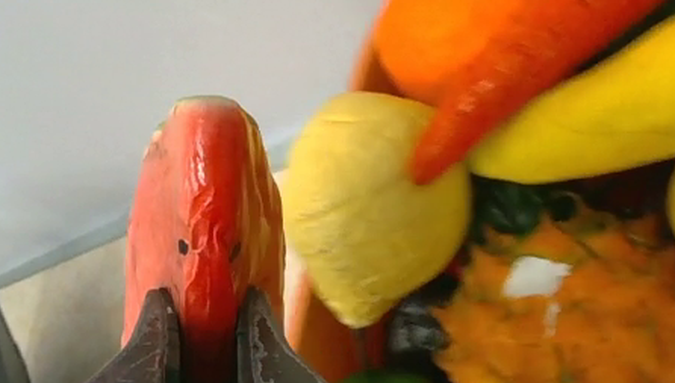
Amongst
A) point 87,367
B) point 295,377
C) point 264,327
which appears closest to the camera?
point 295,377

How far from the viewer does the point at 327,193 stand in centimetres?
22.8

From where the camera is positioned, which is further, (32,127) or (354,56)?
(32,127)

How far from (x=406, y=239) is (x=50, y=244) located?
0.702m

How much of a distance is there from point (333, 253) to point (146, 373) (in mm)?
144

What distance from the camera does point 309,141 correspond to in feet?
0.773

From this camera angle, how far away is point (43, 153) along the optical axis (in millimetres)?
589

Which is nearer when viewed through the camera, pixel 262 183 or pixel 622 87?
pixel 262 183

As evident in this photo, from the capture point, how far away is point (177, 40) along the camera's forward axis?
1.476 ft

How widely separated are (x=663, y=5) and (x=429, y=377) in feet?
0.490

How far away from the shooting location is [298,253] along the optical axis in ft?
0.802

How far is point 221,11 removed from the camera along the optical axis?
42.5cm

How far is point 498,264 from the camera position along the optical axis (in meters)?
0.241

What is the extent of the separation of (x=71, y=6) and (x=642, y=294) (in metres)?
0.359

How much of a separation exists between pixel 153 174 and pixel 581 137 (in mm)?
132

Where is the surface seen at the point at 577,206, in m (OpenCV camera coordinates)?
(0.082, 0.006, 0.242)

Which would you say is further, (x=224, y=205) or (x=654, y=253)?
(x=654, y=253)

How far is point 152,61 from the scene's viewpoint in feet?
1.541

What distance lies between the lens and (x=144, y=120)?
546 mm

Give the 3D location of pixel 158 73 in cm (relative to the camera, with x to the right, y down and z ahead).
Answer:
(-13.6, -8.9, 48.4)

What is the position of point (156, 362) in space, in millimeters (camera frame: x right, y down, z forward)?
(-27, 26, 95)

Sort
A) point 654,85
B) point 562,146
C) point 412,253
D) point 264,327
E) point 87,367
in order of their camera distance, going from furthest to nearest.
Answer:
point 87,367, point 412,253, point 562,146, point 654,85, point 264,327

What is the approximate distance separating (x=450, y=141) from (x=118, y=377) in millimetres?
149
